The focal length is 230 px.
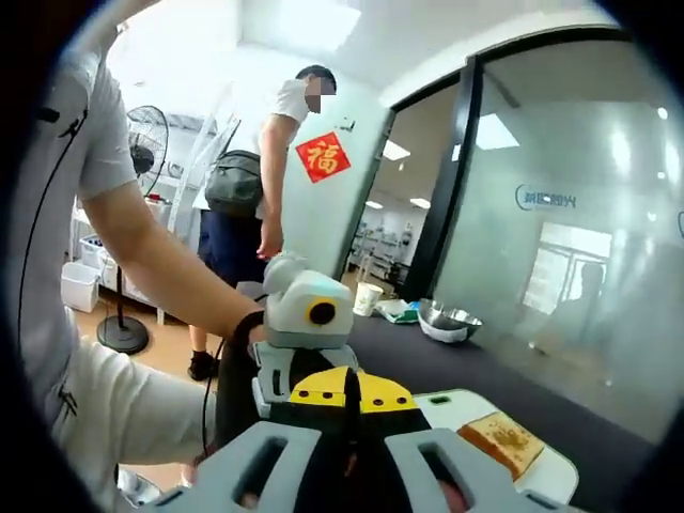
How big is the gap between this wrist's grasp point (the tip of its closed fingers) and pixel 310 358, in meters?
0.079

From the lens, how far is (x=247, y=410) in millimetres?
164

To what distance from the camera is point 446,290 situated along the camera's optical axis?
2.800ft

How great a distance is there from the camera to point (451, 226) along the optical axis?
0.893m

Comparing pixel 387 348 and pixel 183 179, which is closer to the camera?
pixel 387 348

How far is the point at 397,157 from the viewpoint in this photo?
60.49 inches

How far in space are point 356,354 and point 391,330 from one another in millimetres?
206

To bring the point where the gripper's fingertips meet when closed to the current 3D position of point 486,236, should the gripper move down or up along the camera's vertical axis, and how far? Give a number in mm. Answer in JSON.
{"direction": "up", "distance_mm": 150}

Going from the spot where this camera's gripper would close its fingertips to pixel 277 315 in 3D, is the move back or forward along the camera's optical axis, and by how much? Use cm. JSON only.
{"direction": "forward", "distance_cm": 4.0}

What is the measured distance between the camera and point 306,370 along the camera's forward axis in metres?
0.171

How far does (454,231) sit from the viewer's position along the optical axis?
87.3 centimetres

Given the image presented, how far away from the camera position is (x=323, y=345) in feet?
0.632

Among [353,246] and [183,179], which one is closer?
[183,179]

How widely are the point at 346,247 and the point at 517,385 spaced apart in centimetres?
152.7

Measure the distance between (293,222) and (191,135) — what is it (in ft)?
3.759

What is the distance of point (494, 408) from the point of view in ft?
0.875

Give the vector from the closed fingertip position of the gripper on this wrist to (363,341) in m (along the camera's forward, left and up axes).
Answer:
(0.314, -0.009, -0.107)

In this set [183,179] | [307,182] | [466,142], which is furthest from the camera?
[307,182]

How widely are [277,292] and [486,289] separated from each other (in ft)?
2.415

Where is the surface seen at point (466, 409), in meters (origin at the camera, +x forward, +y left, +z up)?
(0.261, -0.173, -0.228)

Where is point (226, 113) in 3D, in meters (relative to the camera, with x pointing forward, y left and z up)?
(1.248, 0.988, 1.146)

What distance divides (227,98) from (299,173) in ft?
2.755

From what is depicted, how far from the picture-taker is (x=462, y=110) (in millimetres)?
851

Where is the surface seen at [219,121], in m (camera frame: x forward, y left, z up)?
(1.229, 1.016, 1.066)

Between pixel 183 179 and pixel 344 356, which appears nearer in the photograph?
pixel 344 356

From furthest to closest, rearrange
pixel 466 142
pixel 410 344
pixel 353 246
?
pixel 353 246, pixel 466 142, pixel 410 344

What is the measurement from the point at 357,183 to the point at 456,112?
37.90 inches
